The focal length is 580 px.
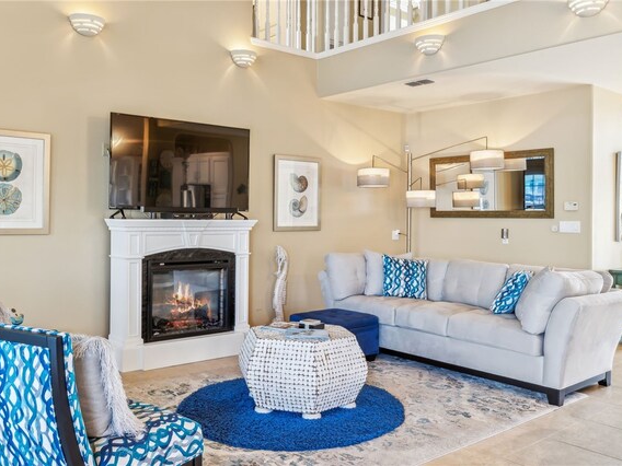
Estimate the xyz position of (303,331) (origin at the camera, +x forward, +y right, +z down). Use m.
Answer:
(3.85, -0.05, 0.65)

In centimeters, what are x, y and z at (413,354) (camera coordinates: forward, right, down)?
(499, 87, 104)

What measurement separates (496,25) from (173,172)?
9.57 ft

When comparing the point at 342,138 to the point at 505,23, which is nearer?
the point at 505,23

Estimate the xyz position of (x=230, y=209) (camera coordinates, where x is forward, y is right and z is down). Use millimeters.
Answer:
(5346, -739, -216)

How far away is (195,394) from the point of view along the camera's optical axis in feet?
13.4

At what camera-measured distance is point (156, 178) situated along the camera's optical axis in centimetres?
484

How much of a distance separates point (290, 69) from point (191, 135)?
1582 mm

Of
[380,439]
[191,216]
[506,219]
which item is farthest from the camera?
[506,219]

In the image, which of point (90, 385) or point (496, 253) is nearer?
point (90, 385)

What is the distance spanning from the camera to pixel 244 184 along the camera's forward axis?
18.0 ft

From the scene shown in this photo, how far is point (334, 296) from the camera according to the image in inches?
220

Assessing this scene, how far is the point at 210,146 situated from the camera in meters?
5.21

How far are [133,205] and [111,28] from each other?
1.48m

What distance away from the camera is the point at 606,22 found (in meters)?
4.12

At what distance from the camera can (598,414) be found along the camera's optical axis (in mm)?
3798

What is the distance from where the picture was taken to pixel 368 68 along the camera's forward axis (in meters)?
5.81

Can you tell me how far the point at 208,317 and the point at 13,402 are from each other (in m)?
3.35

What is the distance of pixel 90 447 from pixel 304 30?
591 cm

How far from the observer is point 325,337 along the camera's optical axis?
374cm

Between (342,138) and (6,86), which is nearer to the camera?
(6,86)

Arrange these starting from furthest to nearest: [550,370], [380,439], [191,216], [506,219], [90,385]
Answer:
[506,219] > [191,216] > [550,370] > [380,439] > [90,385]

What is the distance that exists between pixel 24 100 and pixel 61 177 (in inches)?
24.9
